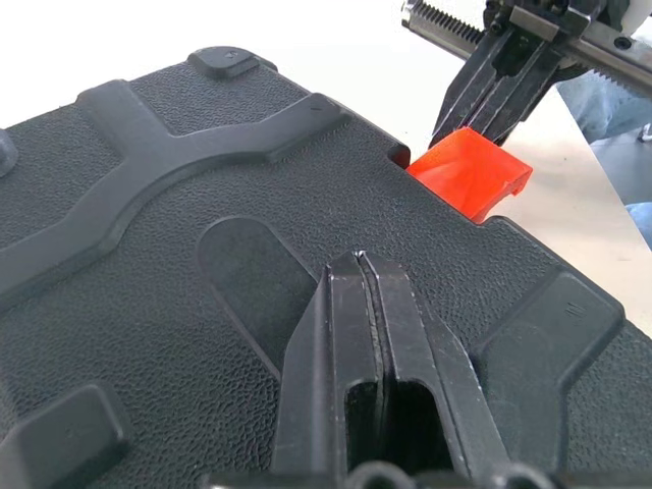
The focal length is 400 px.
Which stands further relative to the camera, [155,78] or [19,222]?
[155,78]

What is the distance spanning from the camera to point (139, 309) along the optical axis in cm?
9.8

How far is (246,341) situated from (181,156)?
63mm

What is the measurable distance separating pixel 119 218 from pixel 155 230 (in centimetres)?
1.0

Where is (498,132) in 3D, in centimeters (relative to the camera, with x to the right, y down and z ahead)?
(6.5, -4.3, 15.2)

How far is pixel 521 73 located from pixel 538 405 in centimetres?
12.3

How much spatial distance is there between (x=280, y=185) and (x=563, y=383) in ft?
0.291

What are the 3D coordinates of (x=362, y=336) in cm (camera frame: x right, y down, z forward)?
(0.6, 1.4, 6.4)

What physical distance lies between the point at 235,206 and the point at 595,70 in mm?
144

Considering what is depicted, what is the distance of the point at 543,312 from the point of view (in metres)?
0.099

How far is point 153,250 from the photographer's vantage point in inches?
4.20

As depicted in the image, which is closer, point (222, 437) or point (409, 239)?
point (222, 437)

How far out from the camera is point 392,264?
0.087 m

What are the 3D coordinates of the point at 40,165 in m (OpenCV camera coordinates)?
(-0.089, -0.025, 0.124)

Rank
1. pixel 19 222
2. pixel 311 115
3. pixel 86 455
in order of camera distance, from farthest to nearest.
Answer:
pixel 311 115 > pixel 19 222 > pixel 86 455

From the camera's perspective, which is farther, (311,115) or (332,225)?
(311,115)

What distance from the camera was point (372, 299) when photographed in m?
0.073

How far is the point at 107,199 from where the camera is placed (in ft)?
0.370

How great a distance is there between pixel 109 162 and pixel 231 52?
0.066 m

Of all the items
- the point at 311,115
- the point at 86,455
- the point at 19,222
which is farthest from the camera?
the point at 311,115

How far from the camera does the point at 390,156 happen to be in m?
0.131

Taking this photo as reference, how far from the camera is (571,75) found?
6.39 inches

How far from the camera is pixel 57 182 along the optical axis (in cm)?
12.0
